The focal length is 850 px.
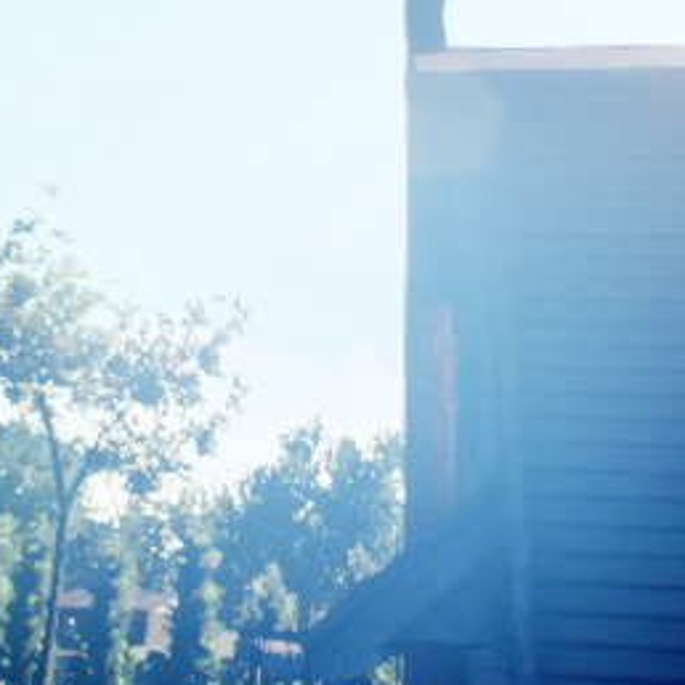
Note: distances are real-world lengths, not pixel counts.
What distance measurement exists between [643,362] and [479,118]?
228 cm

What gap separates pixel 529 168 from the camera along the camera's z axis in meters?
6.44

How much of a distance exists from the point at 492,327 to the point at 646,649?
6.94 ft

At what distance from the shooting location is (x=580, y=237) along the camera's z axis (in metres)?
6.23

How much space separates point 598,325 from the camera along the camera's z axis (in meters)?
6.02

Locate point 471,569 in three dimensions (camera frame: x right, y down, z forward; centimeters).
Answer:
(81, 138, 579)

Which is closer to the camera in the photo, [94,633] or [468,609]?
[468,609]

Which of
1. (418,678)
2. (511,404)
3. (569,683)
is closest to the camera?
(569,683)

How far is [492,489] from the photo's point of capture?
5739mm

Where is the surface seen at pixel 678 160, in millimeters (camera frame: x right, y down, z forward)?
(2535, -1421, 6375)

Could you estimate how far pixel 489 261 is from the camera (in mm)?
6220

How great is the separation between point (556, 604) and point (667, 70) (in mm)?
3778

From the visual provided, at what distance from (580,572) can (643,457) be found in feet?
2.74

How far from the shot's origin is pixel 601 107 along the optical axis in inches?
254

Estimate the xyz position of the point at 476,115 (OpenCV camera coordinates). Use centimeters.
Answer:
(107, -184, 659)

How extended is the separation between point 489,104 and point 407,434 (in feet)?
16.9

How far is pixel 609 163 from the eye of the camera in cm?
641

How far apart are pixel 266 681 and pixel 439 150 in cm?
5095

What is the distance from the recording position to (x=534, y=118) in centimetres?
658

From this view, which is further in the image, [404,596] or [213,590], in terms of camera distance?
[213,590]

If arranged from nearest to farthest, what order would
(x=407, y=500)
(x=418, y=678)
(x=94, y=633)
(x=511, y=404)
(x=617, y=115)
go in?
1. (x=511, y=404)
2. (x=617, y=115)
3. (x=418, y=678)
4. (x=407, y=500)
5. (x=94, y=633)

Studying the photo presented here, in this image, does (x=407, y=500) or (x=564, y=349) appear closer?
(x=564, y=349)

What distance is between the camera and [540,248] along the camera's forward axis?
623 cm
